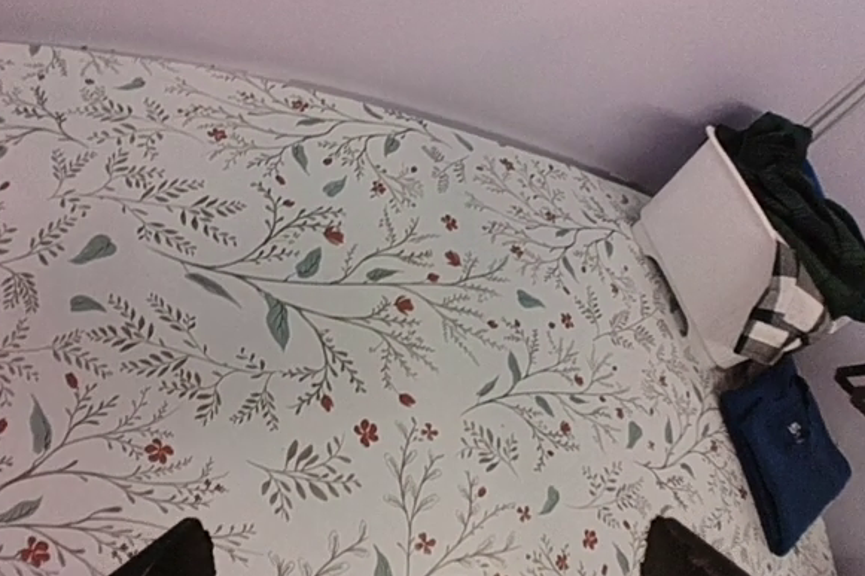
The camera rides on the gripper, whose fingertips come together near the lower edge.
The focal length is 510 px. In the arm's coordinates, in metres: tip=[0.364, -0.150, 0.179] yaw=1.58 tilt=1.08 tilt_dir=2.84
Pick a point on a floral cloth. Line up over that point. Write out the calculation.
Floral cloth: at (359, 335)
Spot straight below the gripper: (246, 556)
Gap right in the image ≈ 0.059 m
Gap up in the image ≈ 0.152 m
Image right, in the arm's axes = (cos(yaw), sin(yaw)) = (cos(1.58), sin(1.58)) = (-0.009, 1.000)
Image up, in the arm's axes = (-sin(yaw), cos(yaw)) = (-1.000, -0.009)
Move = gap right * image right + gap up * image up = 0.059 * (-0.009, 1.000) + 0.152 * (-1.000, -0.009) = (-0.153, 0.058) m
Goal = tip + move = (0.364, -0.150) + (-0.153, 0.058) = (0.211, -0.092) m
Length of the move = sqrt((-0.153)^2 + 0.058^2) = 0.164 m
Lined up before moving (within 0.02 m)? 0.164 >= 0.02, so no
